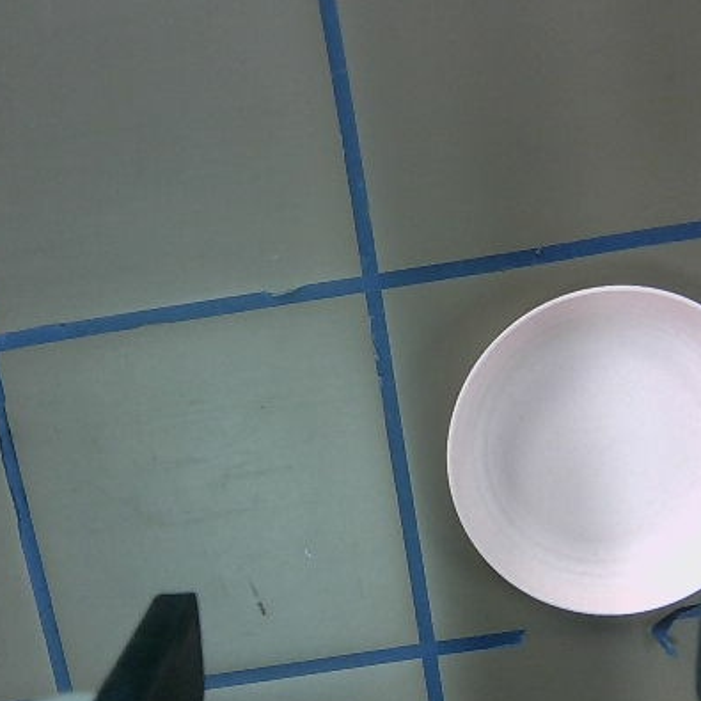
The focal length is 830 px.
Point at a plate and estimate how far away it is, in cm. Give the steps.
Pixel: (616, 449)
Opposite edges: (615, 286), (615, 614)
Apparent span = 614 - 286 = 328 px
Physical span ≈ 19.7 cm
Distance from the camera = focal length · physical span / apparent span = 830 · 19.7 / 328 = 49.9 cm
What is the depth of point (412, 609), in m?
0.529
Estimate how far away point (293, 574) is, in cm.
52.5
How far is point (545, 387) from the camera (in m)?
0.498
